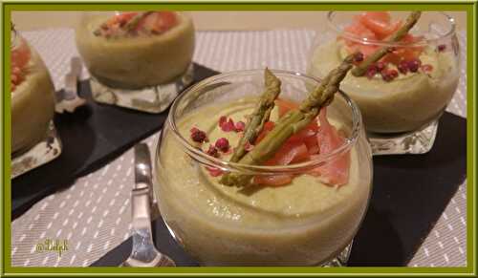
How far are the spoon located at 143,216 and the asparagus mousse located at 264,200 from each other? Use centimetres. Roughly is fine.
8
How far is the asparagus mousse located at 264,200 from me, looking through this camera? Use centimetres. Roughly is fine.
26
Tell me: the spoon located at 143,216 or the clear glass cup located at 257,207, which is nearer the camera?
clear glass cup
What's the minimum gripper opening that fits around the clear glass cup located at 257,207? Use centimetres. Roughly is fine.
8
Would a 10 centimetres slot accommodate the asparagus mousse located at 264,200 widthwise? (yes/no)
yes
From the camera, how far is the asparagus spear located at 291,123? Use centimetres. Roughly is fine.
27
